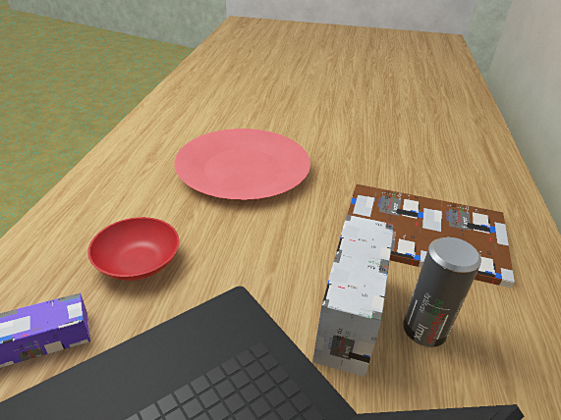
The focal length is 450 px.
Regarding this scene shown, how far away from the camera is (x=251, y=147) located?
2.902 ft

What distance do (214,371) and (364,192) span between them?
413 mm

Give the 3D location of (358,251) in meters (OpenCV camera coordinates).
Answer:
(0.089, 0.048, 0.516)

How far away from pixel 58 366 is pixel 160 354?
11.5 centimetres

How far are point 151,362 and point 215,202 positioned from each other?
1.045ft

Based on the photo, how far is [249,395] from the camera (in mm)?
458

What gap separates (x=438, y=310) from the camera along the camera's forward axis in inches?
19.36

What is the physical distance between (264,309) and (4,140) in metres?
2.396

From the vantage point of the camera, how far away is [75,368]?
1.552 ft

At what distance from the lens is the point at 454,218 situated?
720mm

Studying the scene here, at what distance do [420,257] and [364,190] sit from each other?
0.173 m

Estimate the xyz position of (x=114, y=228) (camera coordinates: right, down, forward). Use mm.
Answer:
(-240, 27, 636)

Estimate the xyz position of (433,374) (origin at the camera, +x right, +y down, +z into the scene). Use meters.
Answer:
(0.173, 0.186, 0.506)

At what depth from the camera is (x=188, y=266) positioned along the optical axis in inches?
24.48

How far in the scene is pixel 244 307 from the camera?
0.553 metres

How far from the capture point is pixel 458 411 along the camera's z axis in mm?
321

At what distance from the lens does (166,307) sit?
1.841 ft

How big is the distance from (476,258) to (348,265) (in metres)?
0.131
